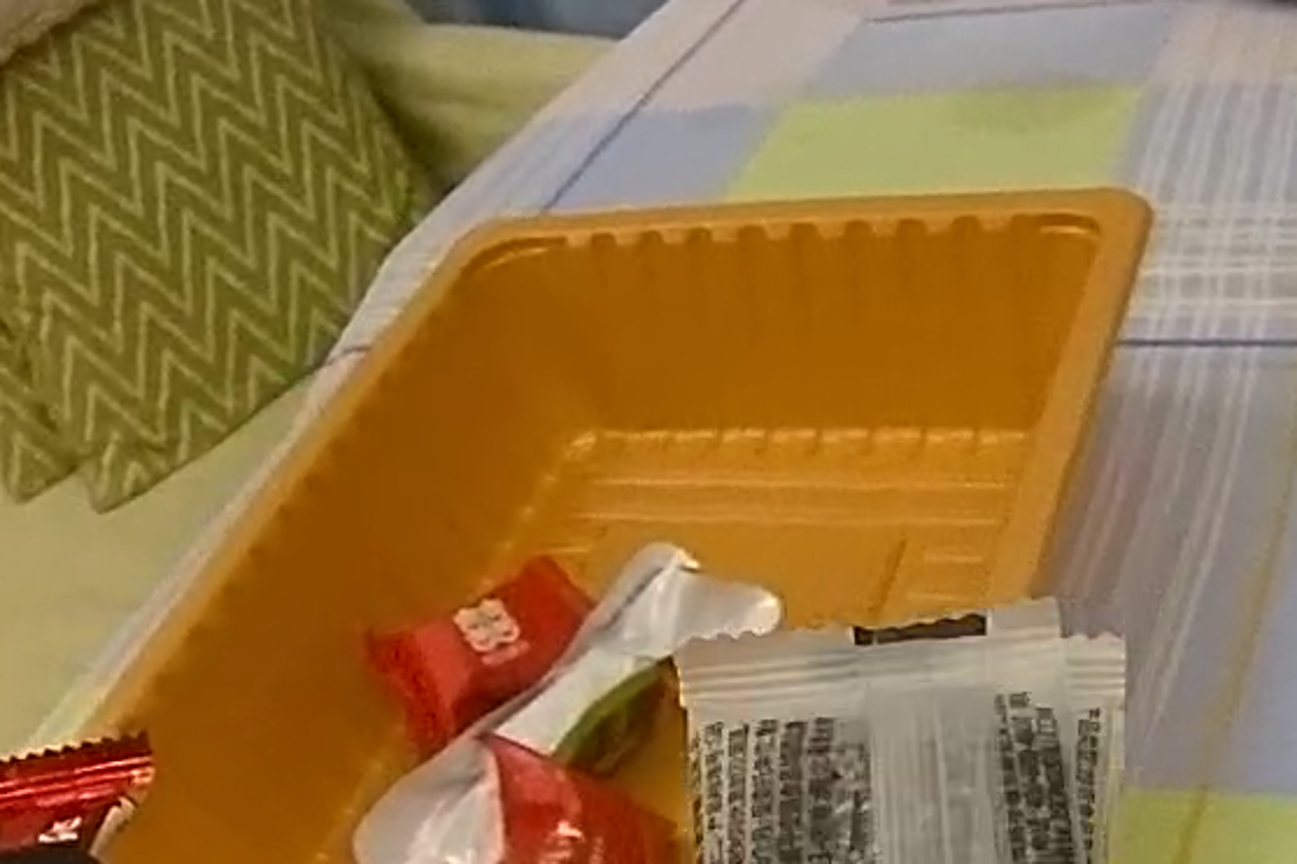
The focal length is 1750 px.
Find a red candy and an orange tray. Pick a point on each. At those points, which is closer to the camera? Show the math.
Red candy: pixel (480, 655), depth ~ 42.6 cm
Orange tray: pixel (844, 404), depth ~ 51.2 cm
Comparison: 42.6 < 51.2
Closer: red candy
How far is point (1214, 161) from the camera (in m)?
0.59
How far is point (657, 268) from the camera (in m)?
0.51
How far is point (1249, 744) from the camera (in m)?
0.39
